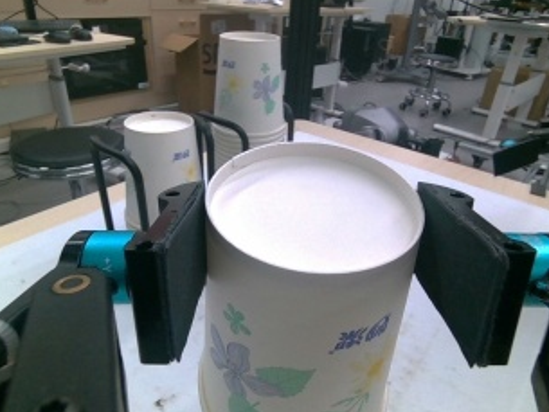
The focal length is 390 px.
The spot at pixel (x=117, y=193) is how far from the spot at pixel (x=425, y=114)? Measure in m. 2.910 m
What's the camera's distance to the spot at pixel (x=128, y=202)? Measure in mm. 321 mm
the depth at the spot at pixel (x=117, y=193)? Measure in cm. 48.5 cm
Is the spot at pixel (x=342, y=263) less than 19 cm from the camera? yes
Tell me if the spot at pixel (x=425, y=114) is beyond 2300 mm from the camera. yes
